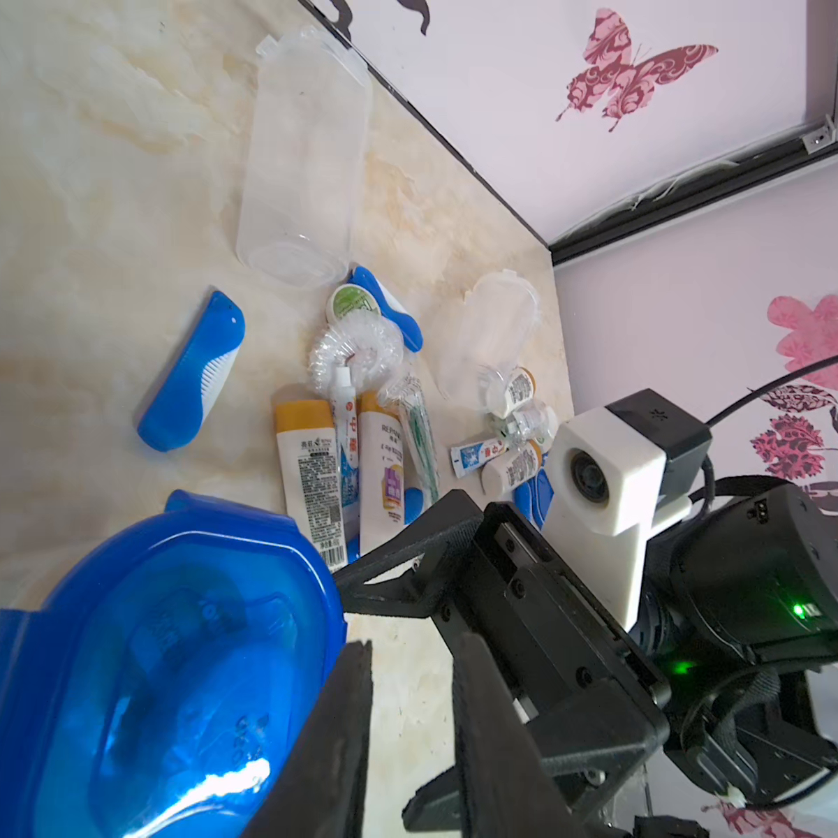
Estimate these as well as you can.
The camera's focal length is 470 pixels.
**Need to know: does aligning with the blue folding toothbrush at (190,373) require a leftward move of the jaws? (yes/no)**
Yes.

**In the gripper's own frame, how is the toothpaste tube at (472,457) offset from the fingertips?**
Right: 66mm, down: 180mm, forward: 347mm.

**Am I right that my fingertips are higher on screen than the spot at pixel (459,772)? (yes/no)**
Yes.

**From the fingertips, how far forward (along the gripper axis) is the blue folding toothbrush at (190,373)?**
~180mm.

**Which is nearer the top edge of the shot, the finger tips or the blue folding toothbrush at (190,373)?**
The blue folding toothbrush at (190,373).

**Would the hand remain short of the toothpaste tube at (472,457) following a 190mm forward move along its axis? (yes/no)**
Yes.

